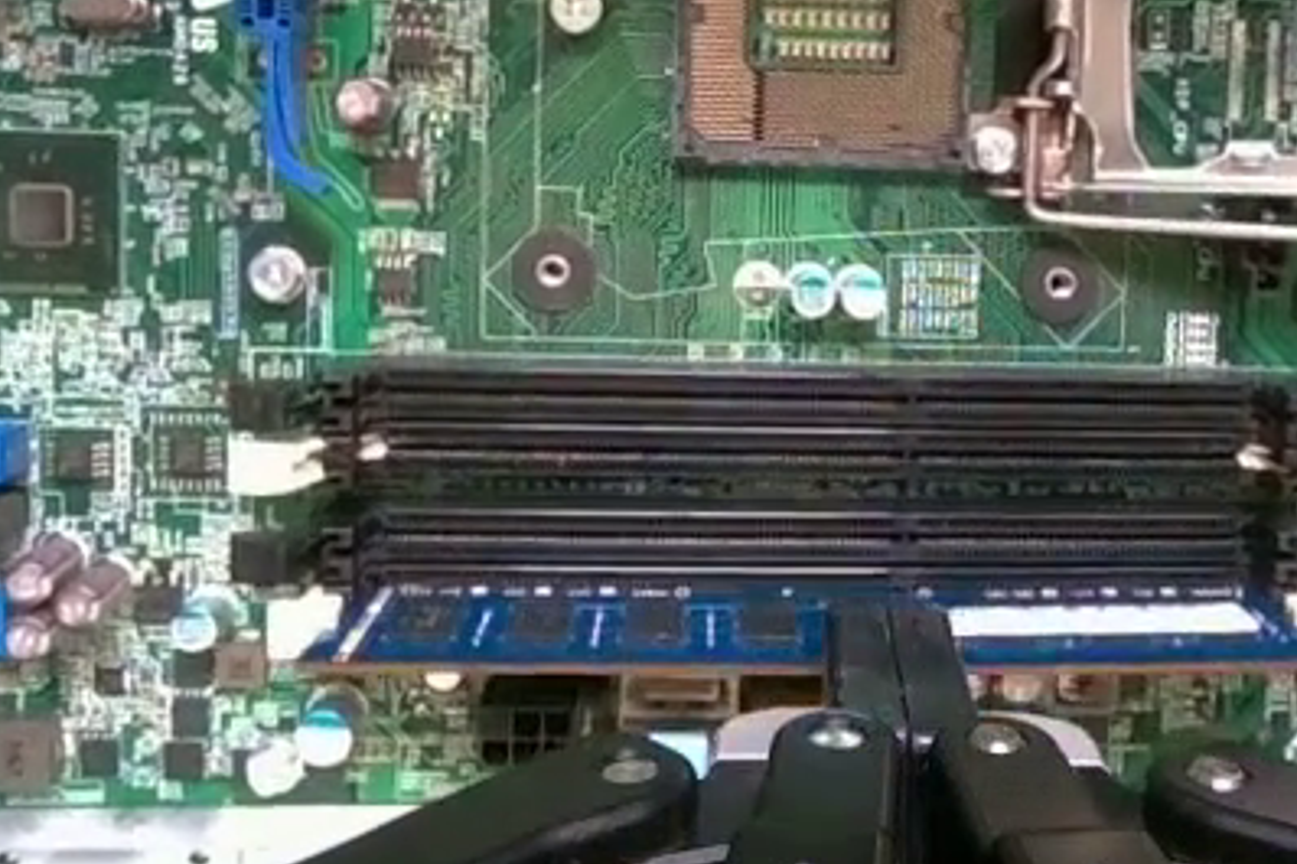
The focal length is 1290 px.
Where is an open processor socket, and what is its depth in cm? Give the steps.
Location: (796, 21)
Edges: (684, 17), (964, 24)
Size in pixels = √((964 − 684)² + (24 − 17)²) = 280 px
Actual size ≈ 4.1 cm
Depth = focal length × actual size ÷ size in pixels = 1290 × 4.1 ÷ 280 = 18.9 cm
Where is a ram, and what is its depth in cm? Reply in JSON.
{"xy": [597, 624], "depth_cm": 17.6}
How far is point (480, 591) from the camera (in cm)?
18.3
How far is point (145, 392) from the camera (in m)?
0.184
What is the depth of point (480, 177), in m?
0.186
